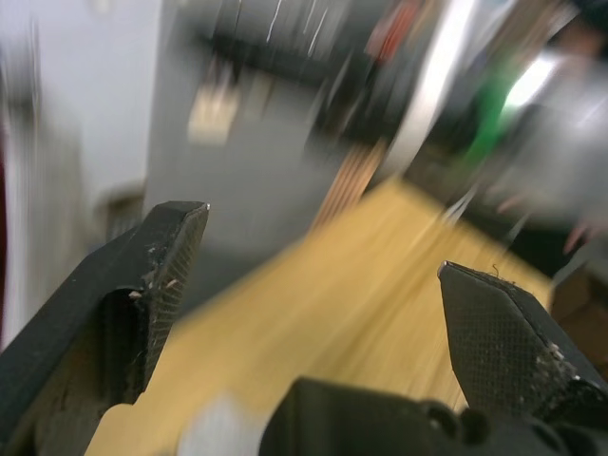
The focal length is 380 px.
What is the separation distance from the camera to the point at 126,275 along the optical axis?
0.06 m

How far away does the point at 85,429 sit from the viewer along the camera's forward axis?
0.197 feet

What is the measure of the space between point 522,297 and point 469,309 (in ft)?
0.04

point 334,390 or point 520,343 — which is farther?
point 520,343

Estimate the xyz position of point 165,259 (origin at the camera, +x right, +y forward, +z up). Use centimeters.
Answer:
(-2.4, 6.7, -0.6)

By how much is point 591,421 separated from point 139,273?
0.262ft

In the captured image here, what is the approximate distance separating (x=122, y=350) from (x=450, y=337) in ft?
0.25

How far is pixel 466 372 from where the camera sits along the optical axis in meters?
0.09

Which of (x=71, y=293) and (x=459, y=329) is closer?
(x=71, y=293)

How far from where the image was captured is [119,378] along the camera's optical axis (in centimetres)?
6.6

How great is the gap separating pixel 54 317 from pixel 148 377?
0.02 m

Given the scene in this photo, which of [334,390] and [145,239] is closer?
[334,390]

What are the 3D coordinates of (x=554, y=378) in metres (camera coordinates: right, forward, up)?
(0.043, 0.062, -0.025)

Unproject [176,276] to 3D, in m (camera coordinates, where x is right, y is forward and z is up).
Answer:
(-0.025, 0.073, -0.010)

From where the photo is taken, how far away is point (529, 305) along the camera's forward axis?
0.247 ft

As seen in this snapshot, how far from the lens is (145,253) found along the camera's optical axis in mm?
67

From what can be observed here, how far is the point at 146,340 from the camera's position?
2.51 inches

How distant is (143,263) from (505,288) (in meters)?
0.07

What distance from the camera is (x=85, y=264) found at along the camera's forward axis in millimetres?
64

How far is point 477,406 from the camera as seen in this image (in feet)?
0.26

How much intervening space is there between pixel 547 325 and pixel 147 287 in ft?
0.24
